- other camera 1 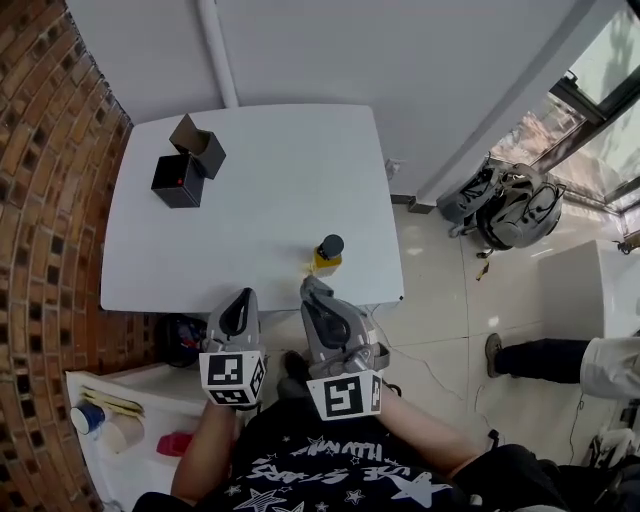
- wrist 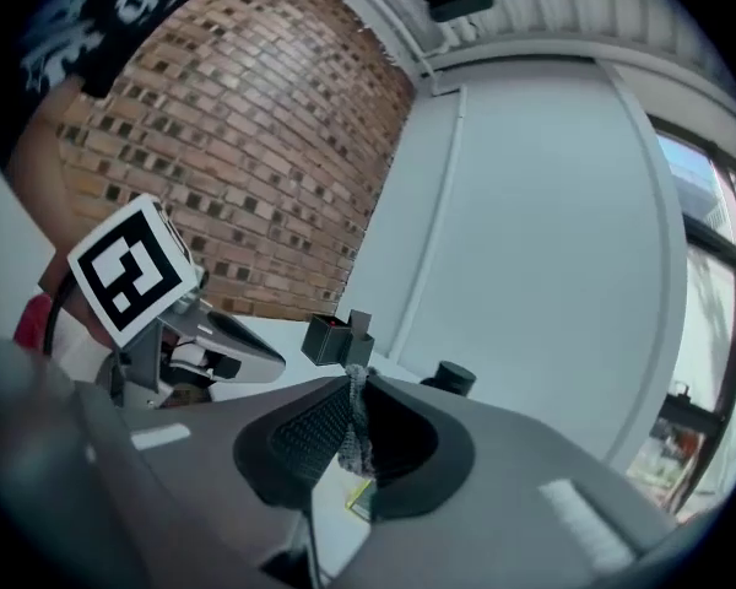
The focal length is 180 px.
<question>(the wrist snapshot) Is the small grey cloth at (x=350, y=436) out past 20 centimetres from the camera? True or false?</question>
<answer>False</answer>
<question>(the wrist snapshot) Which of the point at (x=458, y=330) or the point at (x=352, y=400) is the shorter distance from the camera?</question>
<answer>The point at (x=352, y=400)</answer>
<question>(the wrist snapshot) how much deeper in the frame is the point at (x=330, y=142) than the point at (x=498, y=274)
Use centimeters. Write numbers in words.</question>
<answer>Nine centimetres</answer>
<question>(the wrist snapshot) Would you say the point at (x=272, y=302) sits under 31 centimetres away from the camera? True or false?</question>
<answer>False</answer>
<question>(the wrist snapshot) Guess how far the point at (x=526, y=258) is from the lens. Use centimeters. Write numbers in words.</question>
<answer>Forty-nine centimetres</answer>
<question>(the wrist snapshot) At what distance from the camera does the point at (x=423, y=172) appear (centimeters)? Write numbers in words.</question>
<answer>Seventy-eight centimetres</answer>
